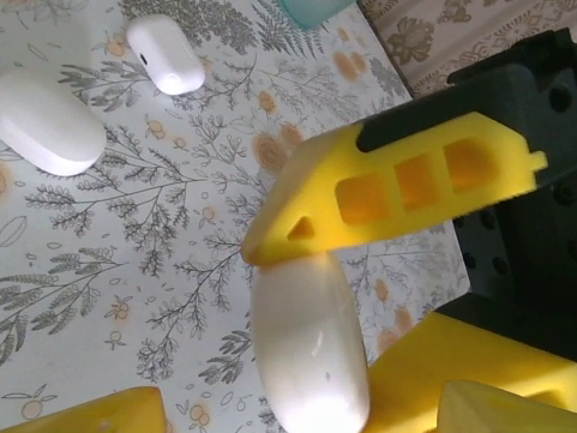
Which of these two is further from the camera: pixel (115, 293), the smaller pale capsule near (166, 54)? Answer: smaller pale capsule near (166, 54)
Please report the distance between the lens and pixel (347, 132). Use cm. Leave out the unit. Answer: 9.7
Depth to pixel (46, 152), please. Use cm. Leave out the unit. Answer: 24.2
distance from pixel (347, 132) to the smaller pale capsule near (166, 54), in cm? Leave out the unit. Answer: 26.8
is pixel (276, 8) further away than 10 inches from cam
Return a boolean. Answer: True
